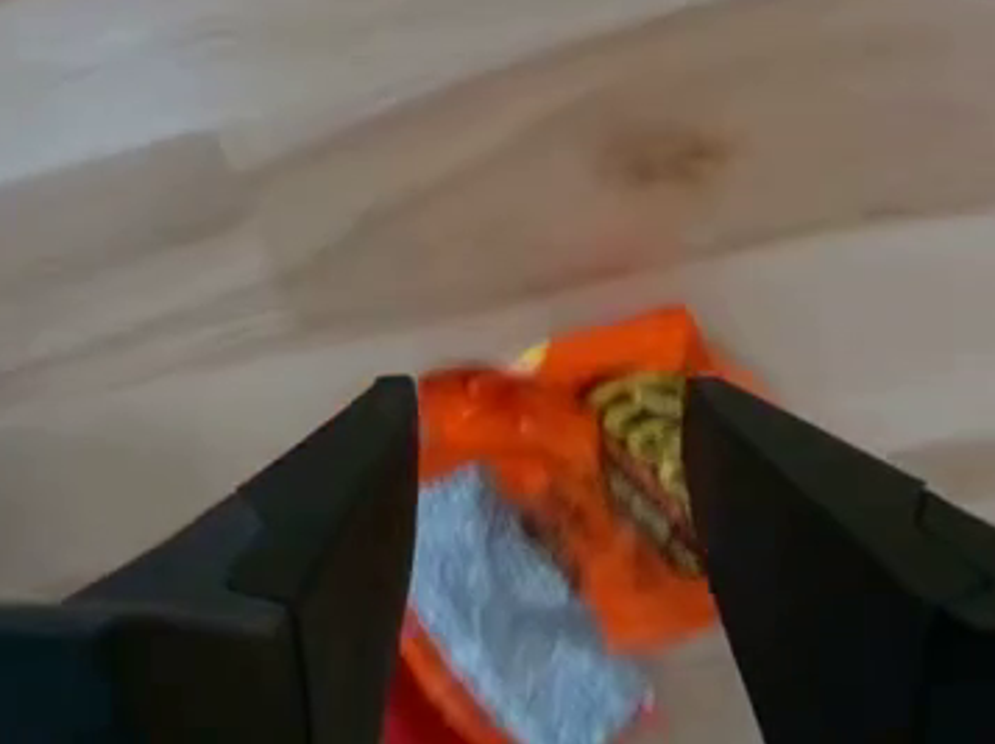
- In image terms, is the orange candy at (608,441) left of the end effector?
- no
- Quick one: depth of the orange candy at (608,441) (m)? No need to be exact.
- The camera sees the orange candy at (608,441) at a depth of 0.15 m.
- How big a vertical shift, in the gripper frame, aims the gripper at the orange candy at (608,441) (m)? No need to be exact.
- In the wrist camera image, the vertical offset of the orange candy at (608,441) from the gripper's pointing line is 0.02 m down.
